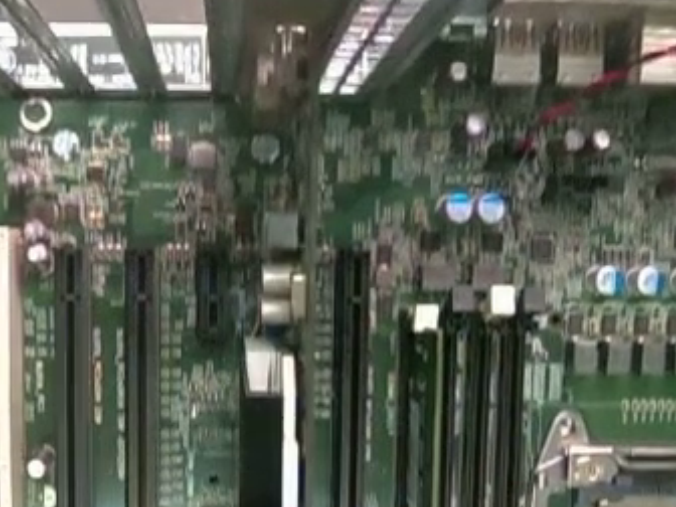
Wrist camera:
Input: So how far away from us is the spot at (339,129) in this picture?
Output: 24.1 cm
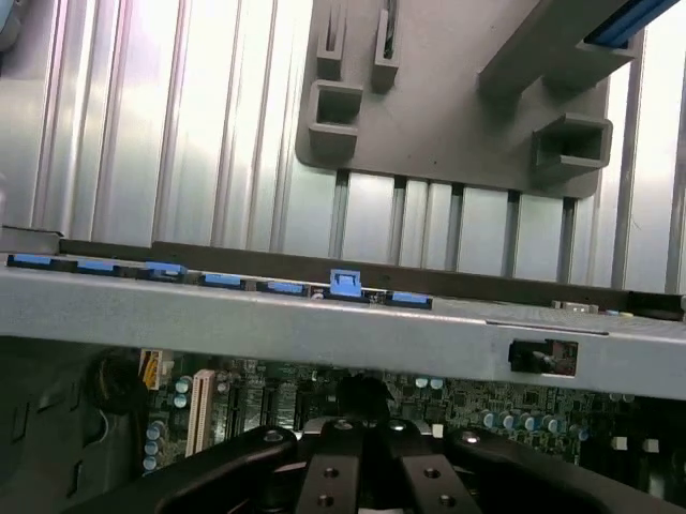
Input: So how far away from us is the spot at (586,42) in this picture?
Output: 25.4 cm
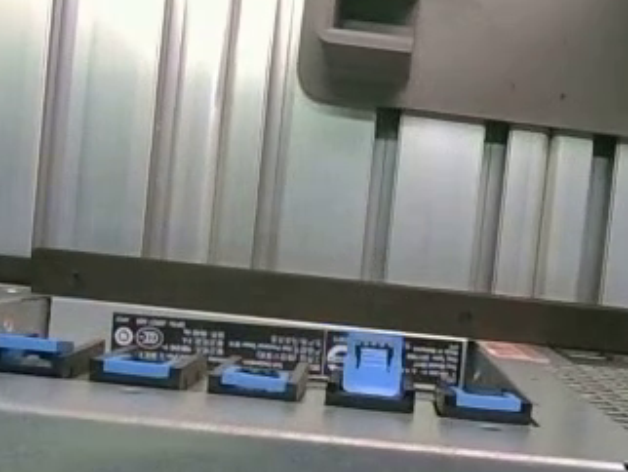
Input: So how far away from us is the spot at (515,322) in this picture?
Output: 26.0 cm
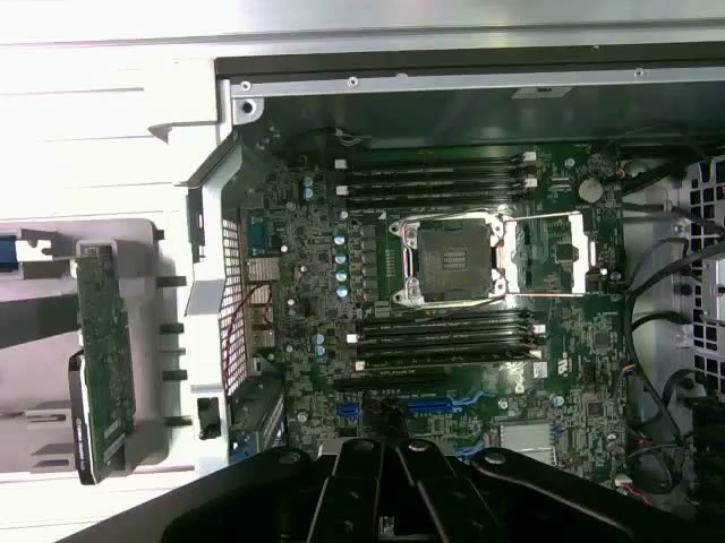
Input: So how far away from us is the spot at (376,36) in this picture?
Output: 36.6 cm
